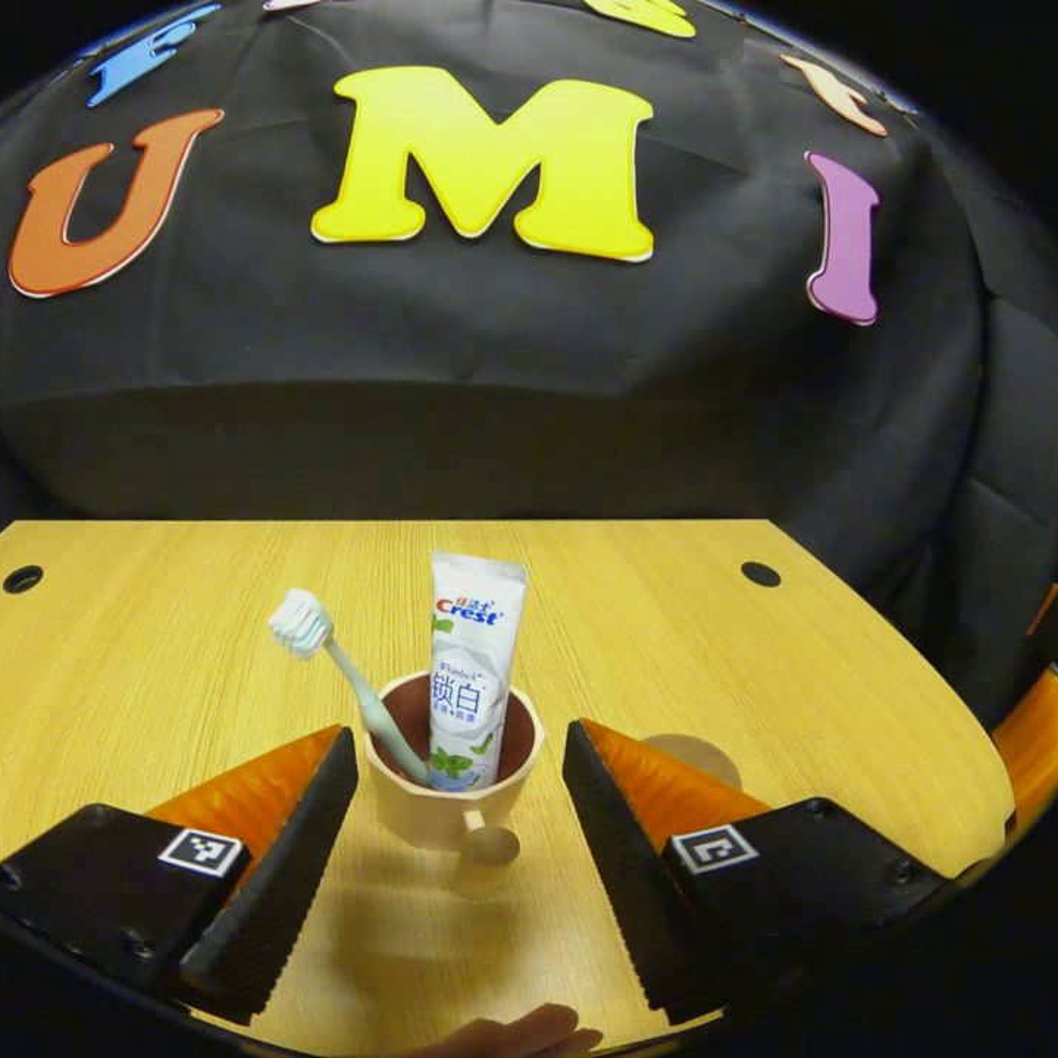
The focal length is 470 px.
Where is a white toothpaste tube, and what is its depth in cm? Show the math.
Position in the image: (476, 692)
Edges: (431, 670), (508, 672)
Size in pixels = sqrt((508 - 431)^2 + (672 - 670)^2) = 77 px
Actual size: about 2.6 cm
Depth = focal length * actual size / size in pixels = 470 * 2.6 / 77 = 15.9 cm
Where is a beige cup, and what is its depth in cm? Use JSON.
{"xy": [437, 820], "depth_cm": 15.1}
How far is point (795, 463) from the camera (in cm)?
48.1
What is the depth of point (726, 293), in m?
0.362
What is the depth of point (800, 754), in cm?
22.5
